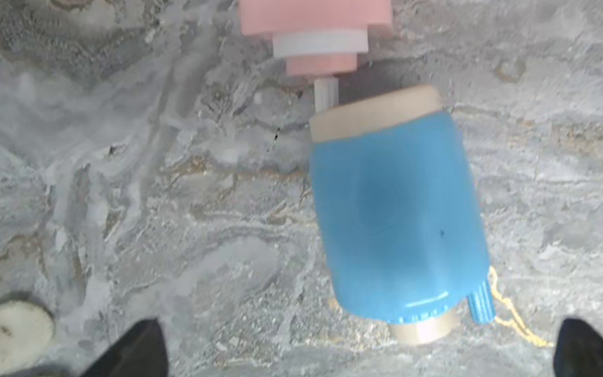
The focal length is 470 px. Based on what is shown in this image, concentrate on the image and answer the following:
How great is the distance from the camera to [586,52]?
7.89 inches

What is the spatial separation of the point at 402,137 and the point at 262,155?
0.108m

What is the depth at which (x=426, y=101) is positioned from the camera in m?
0.152

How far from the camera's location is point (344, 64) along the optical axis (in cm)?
16.1

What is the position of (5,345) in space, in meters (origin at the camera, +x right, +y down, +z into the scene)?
(-0.147, 0.070, 0.284)

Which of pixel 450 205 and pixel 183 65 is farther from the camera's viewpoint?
pixel 183 65

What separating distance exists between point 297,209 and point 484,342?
0.354 feet

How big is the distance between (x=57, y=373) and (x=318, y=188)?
0.644ft

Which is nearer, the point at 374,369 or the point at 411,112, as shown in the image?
the point at 411,112

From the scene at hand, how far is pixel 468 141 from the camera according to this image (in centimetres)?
22.0

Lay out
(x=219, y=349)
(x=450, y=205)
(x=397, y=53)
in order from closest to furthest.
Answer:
1. (x=450, y=205)
2. (x=397, y=53)
3. (x=219, y=349)

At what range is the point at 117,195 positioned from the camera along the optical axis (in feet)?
0.862

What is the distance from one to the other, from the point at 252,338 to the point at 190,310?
3.4cm

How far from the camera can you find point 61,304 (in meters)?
0.279

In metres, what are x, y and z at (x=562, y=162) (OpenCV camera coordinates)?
(0.124, -0.011, 0.213)

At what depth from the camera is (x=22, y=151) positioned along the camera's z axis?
26.9 centimetres

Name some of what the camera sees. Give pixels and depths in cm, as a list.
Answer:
- blue pencil sharpener [397, 208]: 15.0 cm

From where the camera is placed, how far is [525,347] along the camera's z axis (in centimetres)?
23.3
